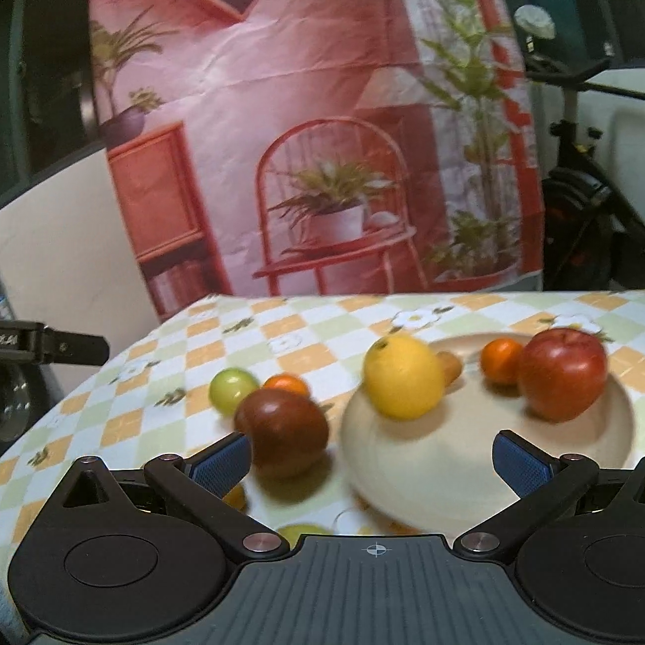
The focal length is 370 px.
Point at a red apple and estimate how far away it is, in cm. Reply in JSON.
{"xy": [563, 372], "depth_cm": 19.7}
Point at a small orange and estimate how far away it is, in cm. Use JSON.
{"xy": [501, 360], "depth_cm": 25.7}
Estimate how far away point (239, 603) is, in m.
0.041
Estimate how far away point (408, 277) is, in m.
1.063
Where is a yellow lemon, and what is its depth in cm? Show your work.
Position in the image: (403, 377)
Edges: (378, 341), (427, 413)
Apparent span = sqrt((427 - 378)^2 + (413 - 341)^2) = 87 px
True span ≈ 5.9 cm
Depth = focal length * true span / apparent span = 370 * 5.9 / 87 = 25.1 cm
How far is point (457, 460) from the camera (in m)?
0.222
